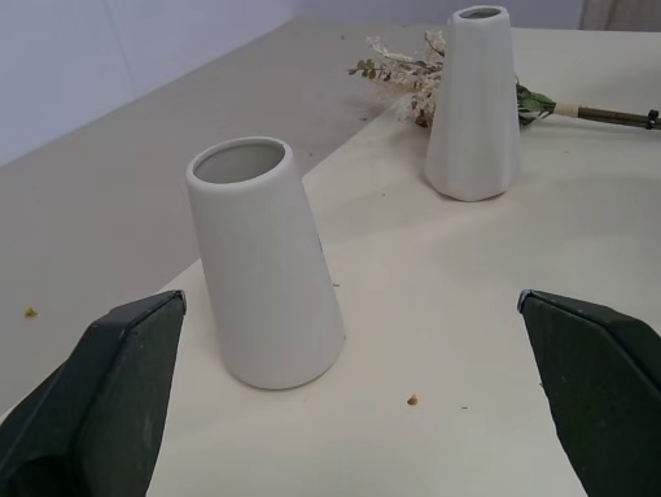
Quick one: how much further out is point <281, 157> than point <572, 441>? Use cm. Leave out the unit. 18.7
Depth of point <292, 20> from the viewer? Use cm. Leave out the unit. 99.0
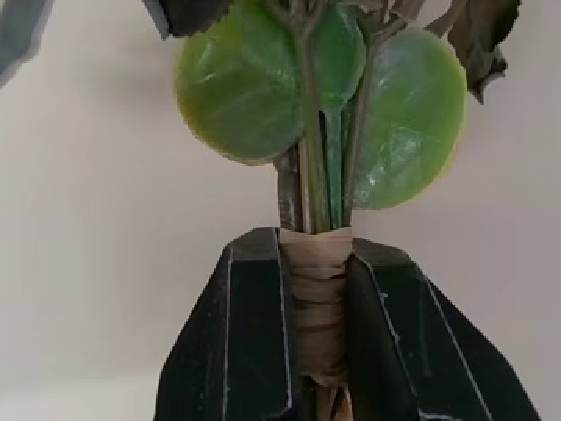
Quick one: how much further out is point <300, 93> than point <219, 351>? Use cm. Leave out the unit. 2.3
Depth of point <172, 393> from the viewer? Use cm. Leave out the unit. 6.6
